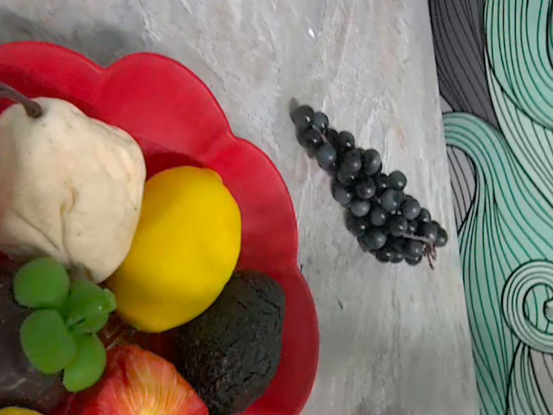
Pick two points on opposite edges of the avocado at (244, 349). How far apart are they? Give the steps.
Real size ≈ 5.3 cm
Opposite edges: (209, 307), (272, 382)
Size in the image = √((272 − 209)² + (382 − 307)²) = 98 px
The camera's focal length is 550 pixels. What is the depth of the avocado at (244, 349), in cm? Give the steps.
Depth = focal length × real size / size in the image = 550 × 5.3 / 98 = 29.7 cm
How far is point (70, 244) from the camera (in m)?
0.222
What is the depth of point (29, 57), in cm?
23.3
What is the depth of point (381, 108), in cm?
61.8
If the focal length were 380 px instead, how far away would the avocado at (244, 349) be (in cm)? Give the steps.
Depth = focal length × real size / size in the image = 380 × 5.3 / 98 = 20.6 cm
